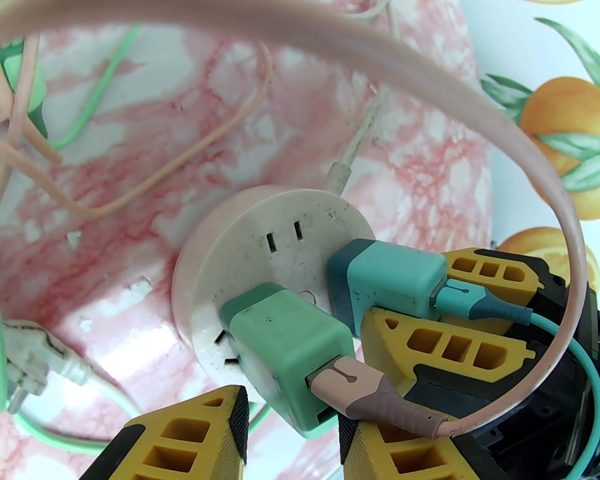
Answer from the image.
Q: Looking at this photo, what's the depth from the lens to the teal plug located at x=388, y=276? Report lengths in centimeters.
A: 10.8 cm.
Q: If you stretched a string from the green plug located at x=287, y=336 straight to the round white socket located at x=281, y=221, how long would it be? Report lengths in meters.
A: 0.048 m.
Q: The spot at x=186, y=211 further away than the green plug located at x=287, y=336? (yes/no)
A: Yes.
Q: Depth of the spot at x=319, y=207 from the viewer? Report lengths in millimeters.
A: 126 mm.
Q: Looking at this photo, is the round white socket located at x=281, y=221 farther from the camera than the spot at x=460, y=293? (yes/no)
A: Yes.
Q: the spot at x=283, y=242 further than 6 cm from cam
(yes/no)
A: Yes.
